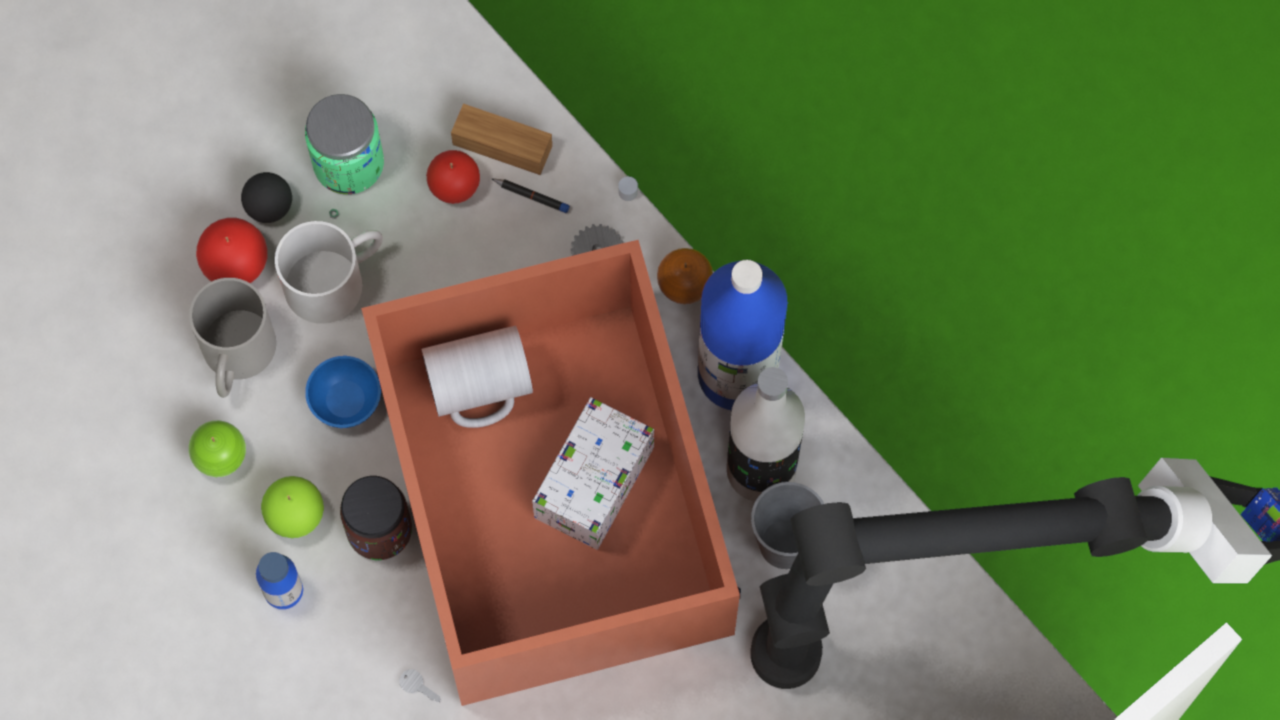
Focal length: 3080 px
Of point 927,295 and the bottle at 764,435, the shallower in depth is the bottle at 764,435.
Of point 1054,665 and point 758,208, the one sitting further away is point 758,208.
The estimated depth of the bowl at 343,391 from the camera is 11 ft.
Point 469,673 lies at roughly 10 ft from the camera.
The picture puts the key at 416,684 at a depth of 11 ft.
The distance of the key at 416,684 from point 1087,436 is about 4 ft.
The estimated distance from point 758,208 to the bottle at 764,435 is 3 ft.
